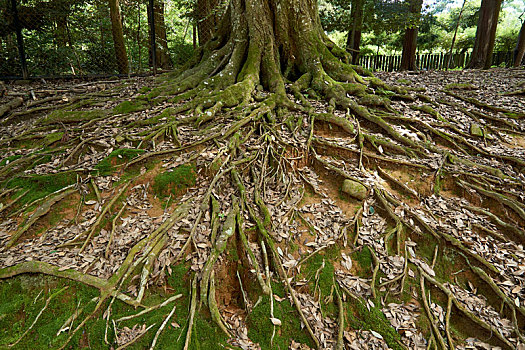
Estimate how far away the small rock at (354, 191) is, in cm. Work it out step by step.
Edge pixels: (342, 184), (367, 194)
Physical size ≈ 35.9 cm
Size in pixels = √((367 − 342)² + (194 − 184)²) = 27 px
Focal length ≈ 300 px
Depth = focal length × physical size ÷ size in pixels = 300 × 35.9 ÷ 27 = 398.9 cm
